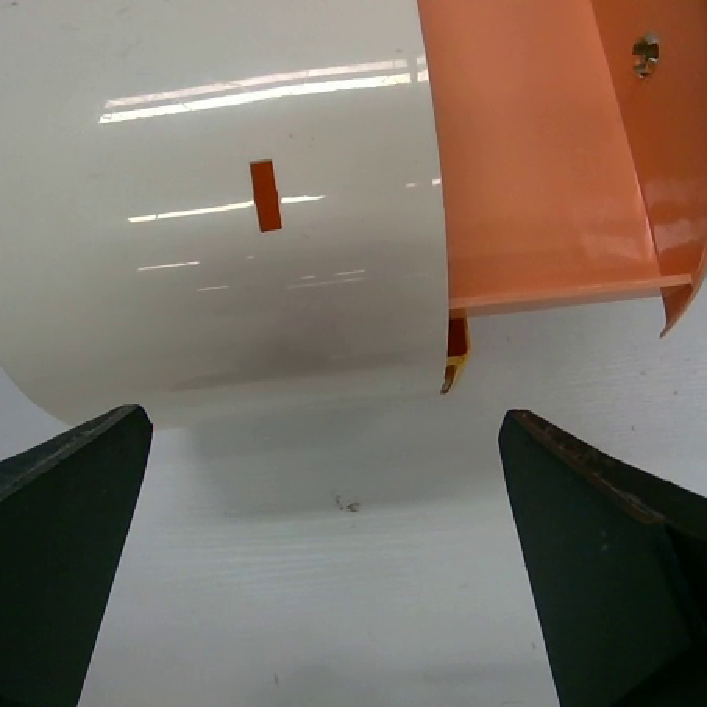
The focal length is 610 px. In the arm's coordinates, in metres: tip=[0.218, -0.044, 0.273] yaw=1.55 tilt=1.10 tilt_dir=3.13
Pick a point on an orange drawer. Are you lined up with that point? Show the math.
Orange drawer: pixel (539, 170)
Where the gripper would land, going straight down: (345, 463)
Gap right in the picture ≈ 0.082 m
Gap up in the picture ≈ 0.111 m
Picture right, in the arm's axes = (cos(yaw), sin(yaw)) = (cos(1.55), sin(1.55)) = (0.021, 1.000)
Picture up, in the arm's axes = (-sin(yaw), cos(yaw)) = (-1.000, 0.021)
Move = gap right · picture right + gap up · picture up = 0.082 · (0.021, 1.000) + 0.111 · (-1.000, 0.021) = (-0.109, 0.084) m
Goal = tip + move = (0.218, -0.044) + (-0.109, 0.084) = (0.109, 0.040) m
Length of the move = √((-0.109)² + 0.084²) = 0.138 m
Lined up (within 0.02 m)? 0.138 ≥ 0.02, so no
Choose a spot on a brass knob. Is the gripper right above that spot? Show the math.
Brass knob: pixel (646, 53)
Where the gripper would land, going straight down: (345, 463)
Gap right in the picture ≈ 0.120 m
Gap up in the picture ≈ 0.149 m
Picture right, in the arm's axes = (cos(yaw), sin(yaw)) = (cos(1.55), sin(1.55)) = (0.021, 1.000)
Picture up, in the arm's axes = (-sin(yaw), cos(yaw)) = (-1.000, 0.021)
Move = gap right · picture right + gap up · picture up = 0.120 · (0.021, 1.000) + 0.149 · (-1.000, 0.021) = (-0.146, 0.123) m
Goal = tip + move = (0.218, -0.044) + (-0.146, 0.123) = (0.072, 0.079) m
Length of the move = √((-0.146)² + 0.123²) = 0.191 m
Lined up (within 0.02 m)? 0.191 ≥ 0.02, so no
